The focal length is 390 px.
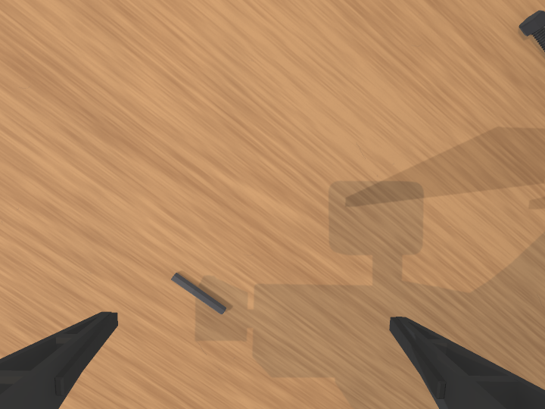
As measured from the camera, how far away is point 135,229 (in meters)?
0.231

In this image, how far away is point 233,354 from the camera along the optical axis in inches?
9.74

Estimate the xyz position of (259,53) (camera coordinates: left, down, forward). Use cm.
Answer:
(0.7, -8.5, 22.0)

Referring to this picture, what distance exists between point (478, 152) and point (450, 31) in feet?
0.239

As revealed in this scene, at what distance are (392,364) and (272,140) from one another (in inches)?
6.50

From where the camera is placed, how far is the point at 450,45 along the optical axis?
0.226m

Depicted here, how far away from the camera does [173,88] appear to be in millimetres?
220

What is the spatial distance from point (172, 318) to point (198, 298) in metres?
0.023

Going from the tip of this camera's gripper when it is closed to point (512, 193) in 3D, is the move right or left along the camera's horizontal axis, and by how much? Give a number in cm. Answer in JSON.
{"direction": "right", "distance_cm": 15.5}

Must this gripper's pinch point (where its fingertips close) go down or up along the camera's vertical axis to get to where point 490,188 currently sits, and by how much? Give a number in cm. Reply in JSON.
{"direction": "up", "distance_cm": 5.1}

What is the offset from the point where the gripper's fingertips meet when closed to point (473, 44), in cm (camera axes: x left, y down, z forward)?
(-12.3, -13.4, 9.0)

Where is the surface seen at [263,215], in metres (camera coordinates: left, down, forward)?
(0.005, 0.007, 0.235)

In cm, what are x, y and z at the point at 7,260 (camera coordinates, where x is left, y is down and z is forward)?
(15.6, 3.3, 22.9)

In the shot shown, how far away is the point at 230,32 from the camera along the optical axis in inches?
8.56

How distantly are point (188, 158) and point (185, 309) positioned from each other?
9.3 cm

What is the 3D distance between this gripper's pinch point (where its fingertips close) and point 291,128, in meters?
0.126

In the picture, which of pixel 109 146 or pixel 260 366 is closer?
pixel 109 146

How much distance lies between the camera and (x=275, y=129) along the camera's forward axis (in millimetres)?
227

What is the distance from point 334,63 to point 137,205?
14.1 cm

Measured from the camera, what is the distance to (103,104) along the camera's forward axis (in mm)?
219

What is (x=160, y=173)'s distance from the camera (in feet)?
0.744

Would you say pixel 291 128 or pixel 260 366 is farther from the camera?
pixel 260 366

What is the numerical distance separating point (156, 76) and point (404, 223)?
0.559ft

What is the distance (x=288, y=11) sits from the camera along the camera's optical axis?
21.8 cm
